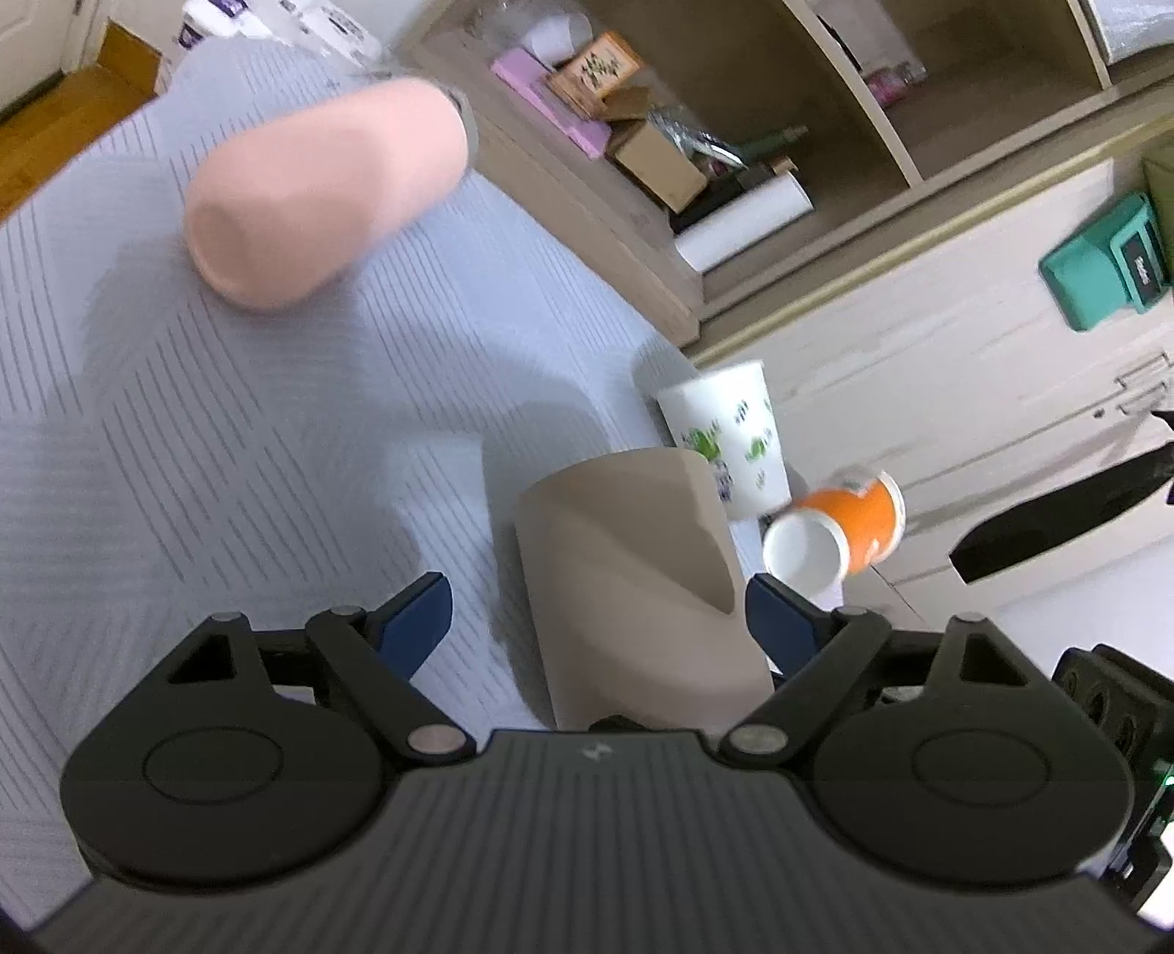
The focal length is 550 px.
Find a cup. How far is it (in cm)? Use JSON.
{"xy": [632, 580], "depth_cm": 14.9}
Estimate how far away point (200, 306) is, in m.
0.137
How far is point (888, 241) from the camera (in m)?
0.494
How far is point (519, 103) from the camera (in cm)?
51.3
